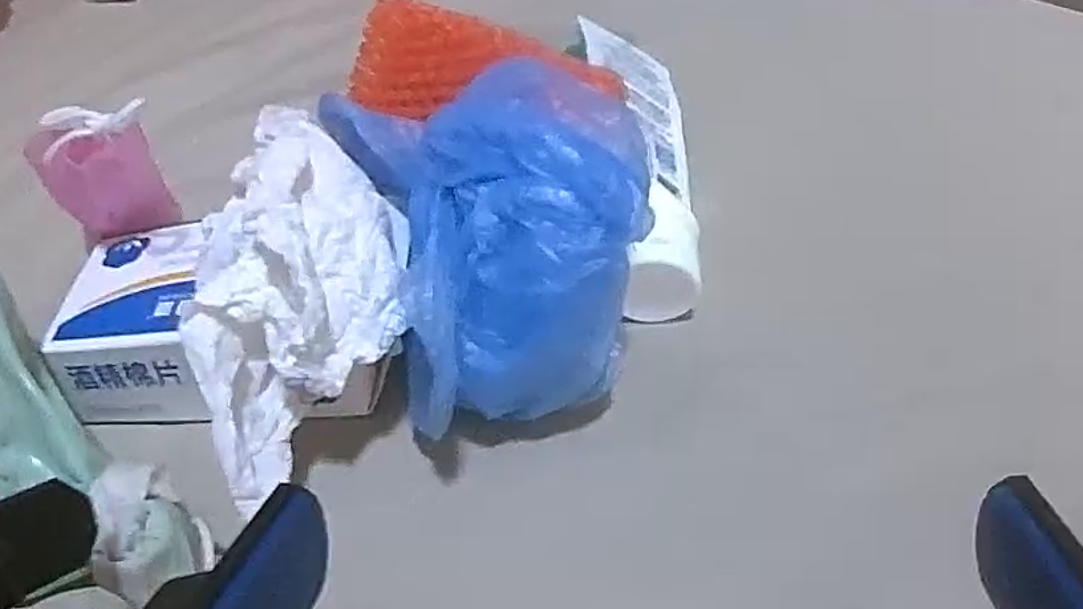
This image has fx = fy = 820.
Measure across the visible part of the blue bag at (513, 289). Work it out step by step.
True size ≈ 8.4 cm
Opposite edges: (472, 83), (539, 417)
Apparent size = sqrt((539 - 472)^2 + (417 - 83)^2) = 341 px
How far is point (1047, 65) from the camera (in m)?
0.359
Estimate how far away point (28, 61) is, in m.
0.452
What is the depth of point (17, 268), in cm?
26.8
